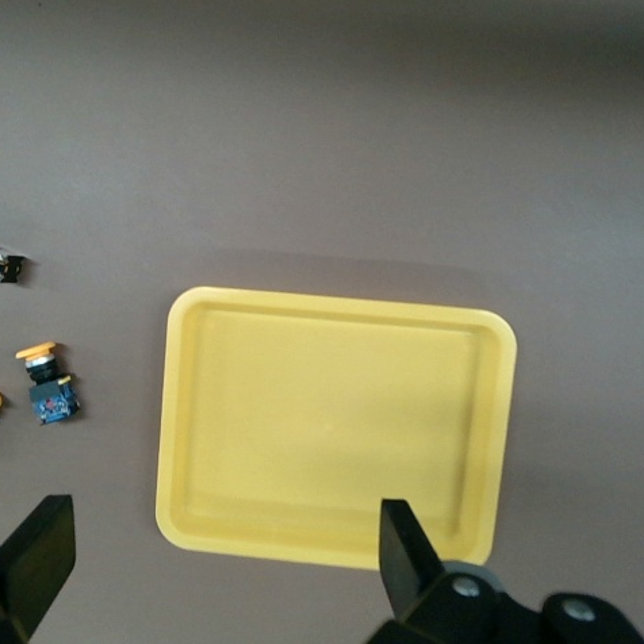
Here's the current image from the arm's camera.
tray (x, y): (334, 422)
